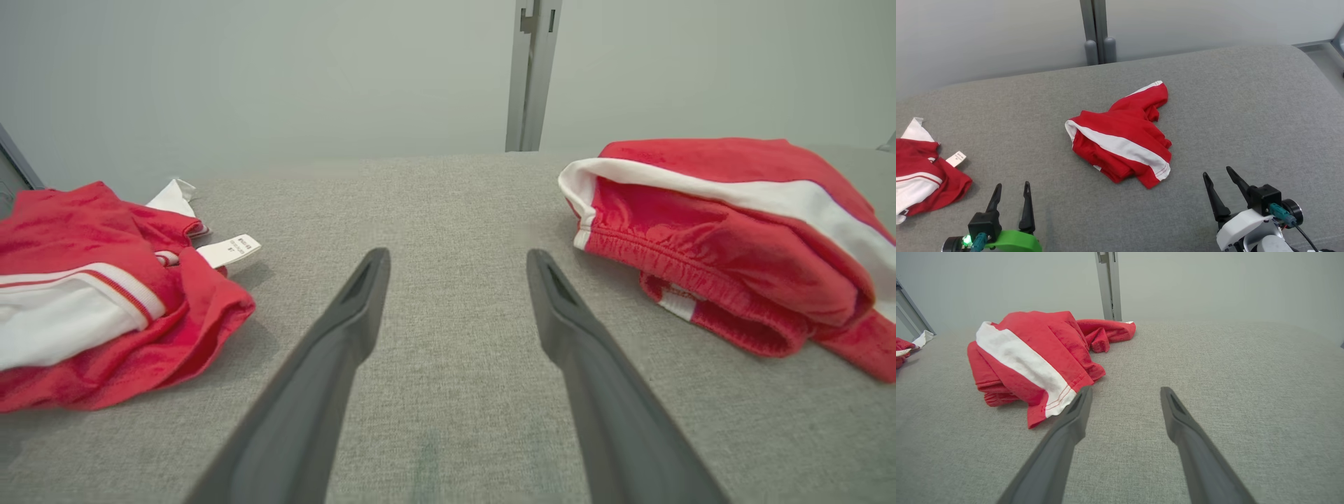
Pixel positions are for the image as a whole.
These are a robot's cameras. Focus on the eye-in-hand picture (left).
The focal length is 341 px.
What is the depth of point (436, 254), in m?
0.254
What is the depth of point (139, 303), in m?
0.185
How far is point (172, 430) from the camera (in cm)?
16.1
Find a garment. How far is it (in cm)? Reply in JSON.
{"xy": [728, 231], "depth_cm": 17.0}
